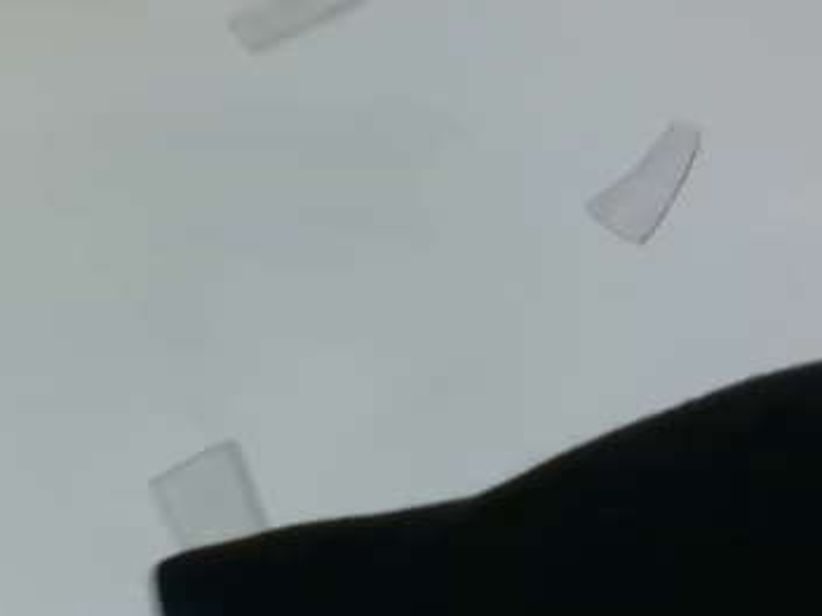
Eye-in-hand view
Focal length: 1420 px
> Hey, how wide's the tape strip? A rough figure will do. Answer in a sentence.
The width across the tape strip works out to 17 mm.
> Give me the depth of the tape strip. A rough figure will do. Answer in a sentence.
Relative to the camera, the tape strip sits at a depth of 257 mm.
